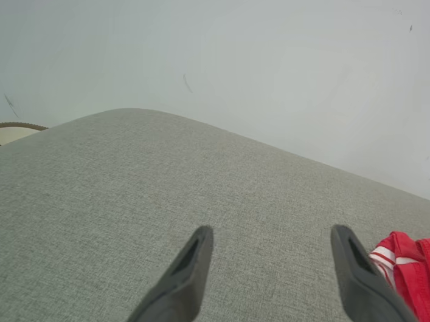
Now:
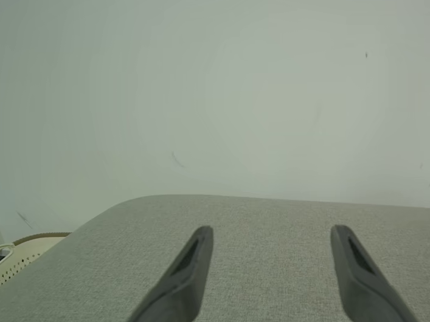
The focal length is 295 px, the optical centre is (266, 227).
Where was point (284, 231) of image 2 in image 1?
[288, 176]
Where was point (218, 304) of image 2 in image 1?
[212, 222]
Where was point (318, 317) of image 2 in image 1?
[308, 257]
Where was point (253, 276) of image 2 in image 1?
[251, 206]
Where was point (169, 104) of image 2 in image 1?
[195, 17]
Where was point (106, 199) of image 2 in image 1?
[103, 105]
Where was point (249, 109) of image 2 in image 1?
[277, 48]
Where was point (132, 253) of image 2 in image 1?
[129, 154]
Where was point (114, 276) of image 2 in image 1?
[108, 171]
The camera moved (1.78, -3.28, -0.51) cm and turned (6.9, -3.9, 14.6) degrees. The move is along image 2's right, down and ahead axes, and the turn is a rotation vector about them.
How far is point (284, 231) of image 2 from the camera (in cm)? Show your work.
In image 1: (288, 176)
Lens distortion: small
Without the rotation = (288, 176) rotated by (-6.9, 3.9, -14.6) degrees = (299, 205)
Disparity in y = 205 - 231 = -26 px
Pixels from centre = 205 - 227 = -22 px
Depth = (focal length · move down - pixels from centre · move ahead) / disparity = (295 · (-3.28) - (-22) · (-0.51)) / (-26) = (-967.6 - 11.22) / (-26) = -978.82 / (-26) = 37.6 cm
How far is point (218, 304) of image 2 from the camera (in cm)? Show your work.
In image 1: (212, 222)
Lens distortion: small
Without the rotation = (212, 222) rotated by (-6.9, 3.9, -14.6) degrees = (237, 268)
Disparity in y = 268 - 304 = -36 px
Pixels from centre = 268 - 227 = 41 px
Depth = (focal length · move down - pixels from centre · move ahead) / disparity = (295 · (-3.28) - 41 · (-0.51)) / (-36) = (-967.6 - (-20.91)) / (-36) = -946.69 / (-36) = 26.3 cm
